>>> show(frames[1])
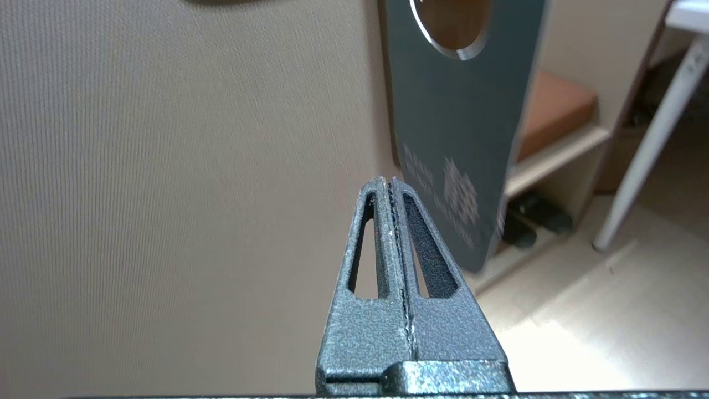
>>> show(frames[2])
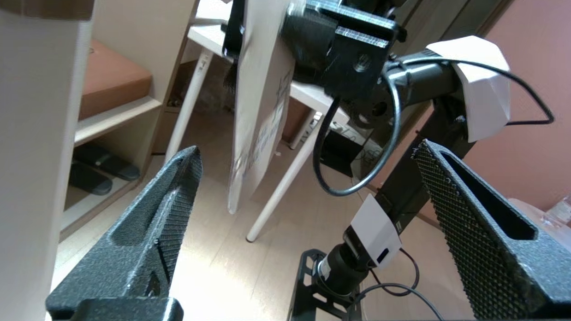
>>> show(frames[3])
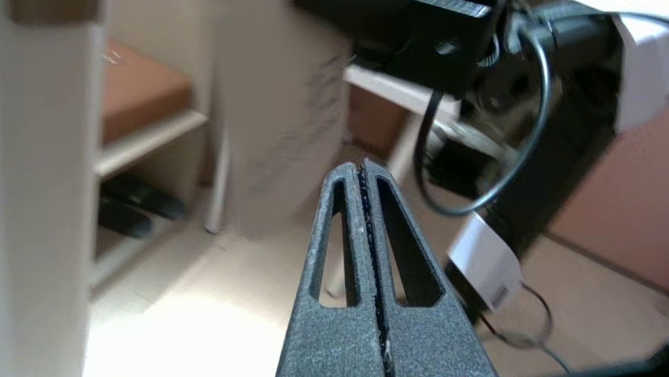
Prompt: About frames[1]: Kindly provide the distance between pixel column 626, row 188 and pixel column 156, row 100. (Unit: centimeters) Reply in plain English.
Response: Around 112.9 centimeters, point to point.

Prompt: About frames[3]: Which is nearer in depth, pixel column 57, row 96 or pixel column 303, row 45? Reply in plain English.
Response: Pixel column 303, row 45 sits closer.

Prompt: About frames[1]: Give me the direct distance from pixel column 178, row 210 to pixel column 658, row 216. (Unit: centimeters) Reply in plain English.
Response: The distance is about 147.5 centimeters.

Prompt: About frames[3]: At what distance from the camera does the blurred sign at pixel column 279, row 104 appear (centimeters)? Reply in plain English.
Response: Estimated at 15.3 centimeters.

